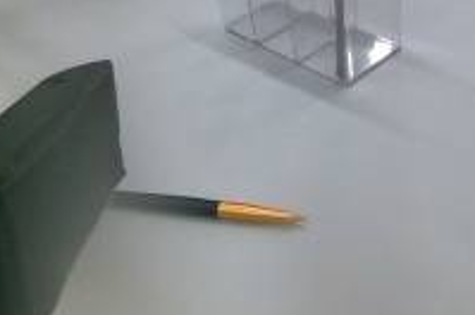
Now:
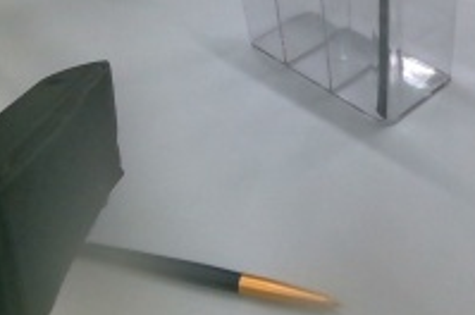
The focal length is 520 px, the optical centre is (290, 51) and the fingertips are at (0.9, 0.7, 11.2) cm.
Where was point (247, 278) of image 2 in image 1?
[224, 204]
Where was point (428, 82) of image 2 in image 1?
[380, 49]
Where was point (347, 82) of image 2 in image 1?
[310, 54]
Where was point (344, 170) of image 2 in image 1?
[309, 124]
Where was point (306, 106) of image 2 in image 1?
[275, 75]
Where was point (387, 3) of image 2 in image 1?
out of view
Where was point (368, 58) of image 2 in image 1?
[328, 34]
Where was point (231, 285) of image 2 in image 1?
[211, 212]
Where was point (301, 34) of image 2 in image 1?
[270, 19]
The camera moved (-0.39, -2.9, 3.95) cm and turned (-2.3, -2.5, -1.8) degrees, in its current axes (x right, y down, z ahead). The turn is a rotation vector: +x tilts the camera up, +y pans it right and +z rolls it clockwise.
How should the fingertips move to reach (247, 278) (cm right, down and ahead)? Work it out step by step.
Match in image 1: (224, 204)
Lens distortion: small
Corrected for the turn = (224, 204) rotated by (2.3, 2.5, 1.8) degrees = (243, 179)
Parallax in y = 179 - 278 = -99 px
Pixels from centre = 179 - 51 = 128 px
Depth = (focal length * move down - pixels from centre * move ahead) / parallax = (520 * (-2.9) - 128 * 3.95) / (-99) = (-1508 - 505.6) / (-99) = -2013.6 / (-99) = 20.3 cm
Right of the camera = (x - centre x) * depth / focal length = (247 - 290) * 20.3 / 520 = -1.7 cm
Down from the camera = (y - centre y) * depth / focal length = (278 - 51) * 20.3 / 520 = 8.9 cm
From the fingertips = (right, down, depth) - fingertips = (-1.7, 8.9, 20.3) - (0.9, 0.7, 11.2) = (-2.6, 8.2, 9.1) cm
Would the fingertips close on that exact spot? no
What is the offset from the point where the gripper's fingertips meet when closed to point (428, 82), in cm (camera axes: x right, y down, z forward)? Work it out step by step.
Match in image 1: (380, 49)
Lens distortion: small
Corrected for the turn = (380, 49) rotated by (2.3, 2.5, 1.8) degrees = (404, 31)
Parallax in y = 31 - 82 = -51 px
Pixels from centre = 31 - 51 = -20 px
Depth = (focal length * move down - pixels from centre * move ahead) / parallax = (520 * (-2.9) - (-20) * 3.95) / (-51) = (-1508 - (-79)) / (-51) = -1429 / (-51) = 28.0 cm
Right of the camera = (x - centre x) * depth / focal length = (428 - 290) * 28.0 / 520 = 7.4 cm
Down from the camera = (y - centre y) * depth / focal length = (82 - 51) * 28.0 / 520 = 1.7 cm
From the fingertips = (right, down, depth) - fingertips = (7.4, 1.7, 28.0) - (0.9, 0.7, 11.2) = (6.5, 1.0, 16.8) cm
Would the fingertips close on that exact spot? no
